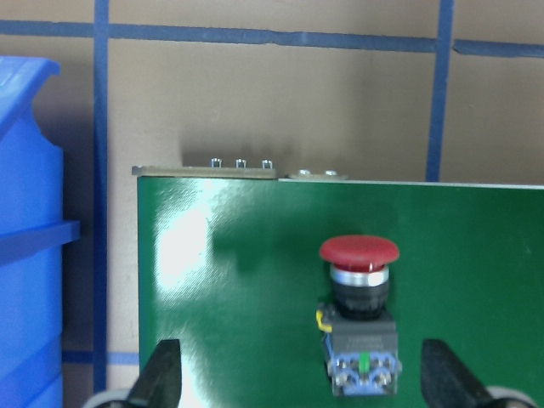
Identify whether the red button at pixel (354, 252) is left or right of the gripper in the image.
The lateral correction needed for the red button at pixel (354, 252) is to the right.
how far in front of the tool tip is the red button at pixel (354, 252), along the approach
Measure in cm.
The along-axis distance from the fingertips to the red button at pixel (354, 252) works out to 5.7 centimetres.
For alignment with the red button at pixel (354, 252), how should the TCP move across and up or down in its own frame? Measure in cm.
The alignment correction needed for the red button at pixel (354, 252) in the gripper's frame is 3.0 centimetres right and 2.6 centimetres up.
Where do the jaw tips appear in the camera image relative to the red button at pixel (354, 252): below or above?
In the camera image, the jaw tips are below the red button at pixel (354, 252).
